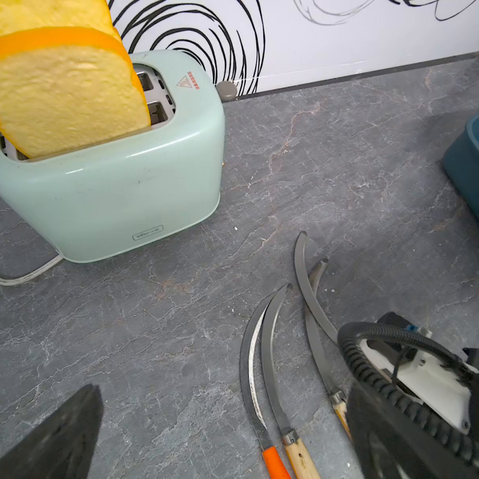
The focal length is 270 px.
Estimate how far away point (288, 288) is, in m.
0.363
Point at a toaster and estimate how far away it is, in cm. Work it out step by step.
Location: (107, 196)
Endpoints: (0, 196), (224, 120)
Apparent size = √((224 − 0)² + (196 − 120)²) = 237 px
True size ≈ 20.6 cm
Depth = focal length × true size ÷ apparent size = 270 × 20.6 ÷ 237 = 23.5 cm
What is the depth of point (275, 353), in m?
0.330
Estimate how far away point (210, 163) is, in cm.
28.8
